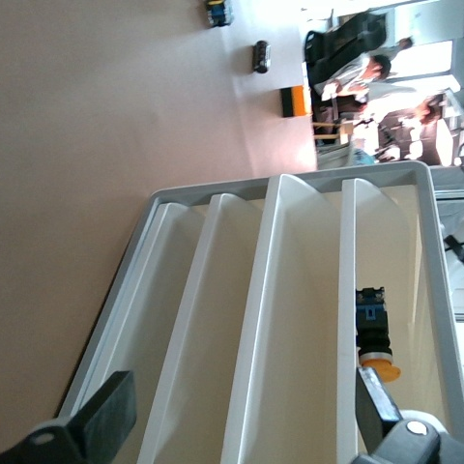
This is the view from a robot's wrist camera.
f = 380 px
Query: Nearest to the fingers out of the orange cap located at (376, 333) and the drawer fronts located at (277, 320)? Use a full sentence.
Result: For the orange cap located at (376, 333) versus the drawer fronts located at (277, 320), the item nearer the tool tip is the drawer fronts.
